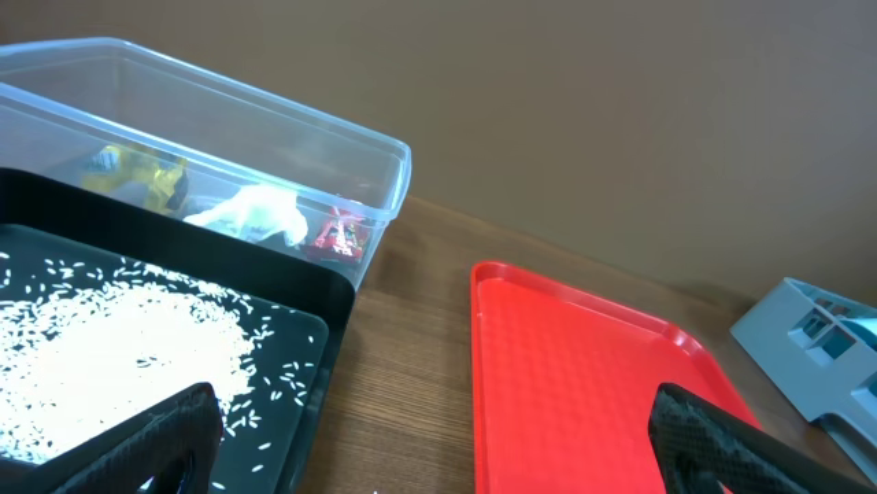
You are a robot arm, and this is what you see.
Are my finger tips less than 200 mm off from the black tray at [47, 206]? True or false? False
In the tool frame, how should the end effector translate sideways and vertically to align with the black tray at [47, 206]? Left by 273 mm, down by 36 mm
